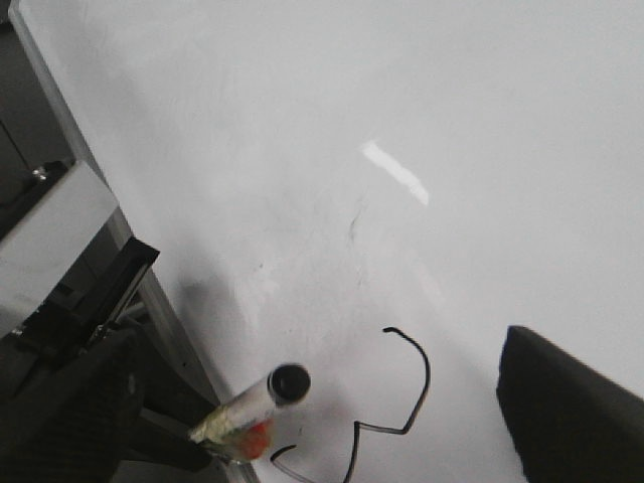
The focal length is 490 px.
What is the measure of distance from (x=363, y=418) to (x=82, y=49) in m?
0.475

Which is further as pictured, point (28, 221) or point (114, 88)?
point (114, 88)

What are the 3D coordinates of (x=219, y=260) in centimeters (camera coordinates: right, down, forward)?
(-6.8, 2.1, 34.2)

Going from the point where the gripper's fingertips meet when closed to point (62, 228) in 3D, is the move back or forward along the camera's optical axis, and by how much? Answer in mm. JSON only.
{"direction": "forward", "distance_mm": 68}

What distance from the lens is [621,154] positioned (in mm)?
202

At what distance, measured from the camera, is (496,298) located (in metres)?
0.223

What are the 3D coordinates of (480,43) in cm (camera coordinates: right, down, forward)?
(8.0, -9.2, 24.7)

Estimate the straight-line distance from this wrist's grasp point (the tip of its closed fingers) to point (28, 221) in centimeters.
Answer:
12.1

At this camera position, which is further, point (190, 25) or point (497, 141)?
point (190, 25)

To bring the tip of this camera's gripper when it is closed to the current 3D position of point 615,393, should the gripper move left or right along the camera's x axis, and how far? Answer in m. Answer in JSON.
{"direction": "right", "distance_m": 0.046}

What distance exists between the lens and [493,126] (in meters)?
0.237

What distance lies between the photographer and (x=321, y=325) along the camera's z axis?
0.280 m

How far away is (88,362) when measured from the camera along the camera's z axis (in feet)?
0.319

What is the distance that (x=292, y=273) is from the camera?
29.9 cm

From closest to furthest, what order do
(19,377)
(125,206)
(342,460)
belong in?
(19,377) → (342,460) → (125,206)

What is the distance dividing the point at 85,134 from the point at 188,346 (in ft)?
0.863

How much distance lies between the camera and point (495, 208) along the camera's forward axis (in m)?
0.230

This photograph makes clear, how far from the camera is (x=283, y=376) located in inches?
6.89

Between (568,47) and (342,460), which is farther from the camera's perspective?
(342,460)

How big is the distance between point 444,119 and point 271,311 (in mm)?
150

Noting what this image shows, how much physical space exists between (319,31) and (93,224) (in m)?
0.194

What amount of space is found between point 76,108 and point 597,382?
1.754ft

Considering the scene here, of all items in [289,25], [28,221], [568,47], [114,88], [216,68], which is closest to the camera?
[28,221]

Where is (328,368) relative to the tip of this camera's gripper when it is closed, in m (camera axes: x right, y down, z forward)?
(0.002, 0.044, 0.156)

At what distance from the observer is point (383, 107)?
27.7cm

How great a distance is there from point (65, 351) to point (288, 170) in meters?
0.164

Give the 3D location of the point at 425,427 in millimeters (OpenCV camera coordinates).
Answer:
(50, 93, 234)
